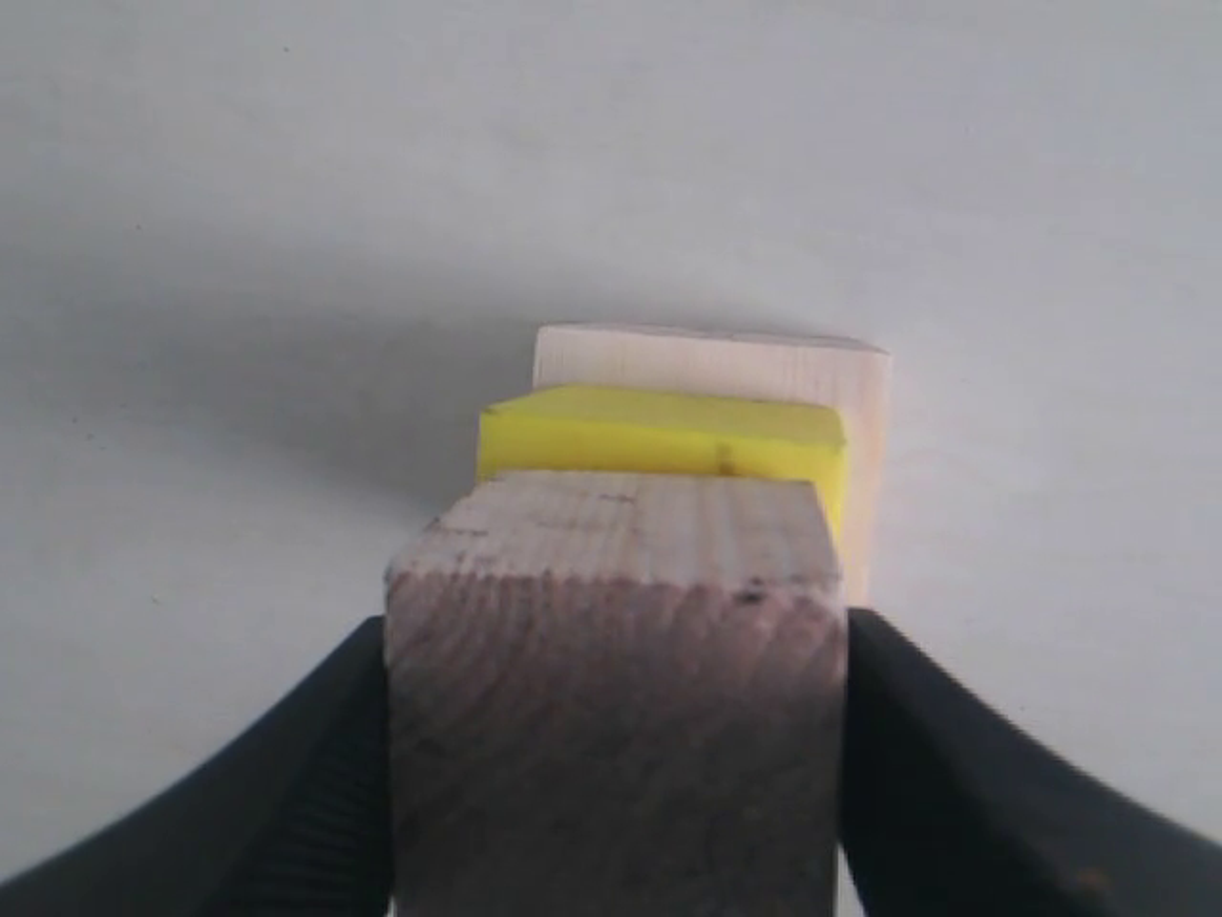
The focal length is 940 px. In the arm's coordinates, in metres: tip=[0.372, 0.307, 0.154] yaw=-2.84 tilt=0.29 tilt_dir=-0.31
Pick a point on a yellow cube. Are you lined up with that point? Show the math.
Yellow cube: pixel (569, 428)
Spot straight below the gripper: (619, 686)
Offset right in the picture ~ -0.016 m
Offset up in the picture ~ 0.025 m
Picture right, in the arm's axes = (cos(yaw), sin(yaw)) = (cos(-2.84), sin(-2.84)) = (-0.955, -0.297)
Picture up, in the arm's axes = (-sin(yaw), cos(yaw)) = (0.297, -0.955)
Move = offset right * picture right + offset up * picture up = -0.016 * (-0.955, -0.297) + 0.025 * (0.297, -0.955) = (0.023, -0.019) m
Target = tip + move = (0.372, 0.307) + (0.023, -0.019) = (0.395, 0.288) m
Length of the move = sqrt(0.023**2 + (-0.019)**2) = 0.030 m
Lined up (within 0.02 m)? 0.030 >= 0.02, so no
